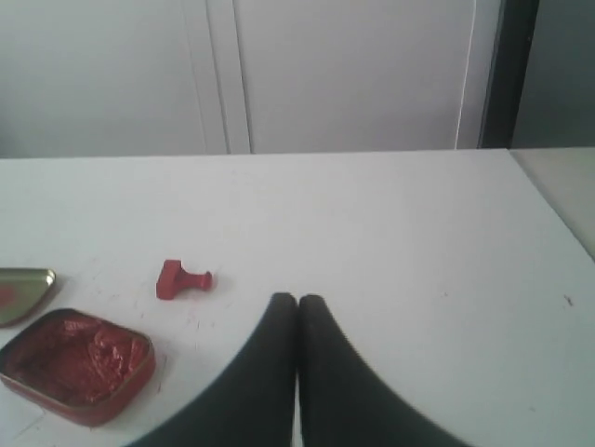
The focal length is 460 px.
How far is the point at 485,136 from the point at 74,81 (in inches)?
34.74

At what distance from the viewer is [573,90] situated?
90.3 cm

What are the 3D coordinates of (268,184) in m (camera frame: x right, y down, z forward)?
(-0.042, -0.028, 0.686)

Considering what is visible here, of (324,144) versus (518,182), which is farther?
(324,144)

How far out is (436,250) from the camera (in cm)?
52.6

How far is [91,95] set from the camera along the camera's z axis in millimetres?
1009

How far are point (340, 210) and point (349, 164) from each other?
0.139 metres

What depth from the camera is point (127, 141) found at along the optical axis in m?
1.056

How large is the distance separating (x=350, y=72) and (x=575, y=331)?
0.661m

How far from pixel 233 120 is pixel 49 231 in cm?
48.8

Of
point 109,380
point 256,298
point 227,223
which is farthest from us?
point 227,223

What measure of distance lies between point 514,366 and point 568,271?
6.08 inches

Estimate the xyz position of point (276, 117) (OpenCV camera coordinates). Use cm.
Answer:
(-4.3, -18.7, 99.7)

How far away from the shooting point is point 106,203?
67.0 centimetres

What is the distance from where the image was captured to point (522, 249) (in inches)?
20.45

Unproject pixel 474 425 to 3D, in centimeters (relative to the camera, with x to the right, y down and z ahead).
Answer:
(13.2, 16.4, 34.4)

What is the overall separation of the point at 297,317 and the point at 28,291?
495mm

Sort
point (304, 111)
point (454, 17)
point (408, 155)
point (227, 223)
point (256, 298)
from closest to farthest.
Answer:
1. point (256, 298)
2. point (227, 223)
3. point (408, 155)
4. point (454, 17)
5. point (304, 111)

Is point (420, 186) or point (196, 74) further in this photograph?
point (196, 74)

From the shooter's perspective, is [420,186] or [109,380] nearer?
[109,380]

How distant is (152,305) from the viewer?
47.7cm

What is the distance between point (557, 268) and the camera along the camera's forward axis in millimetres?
486

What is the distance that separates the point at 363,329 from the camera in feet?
1.415
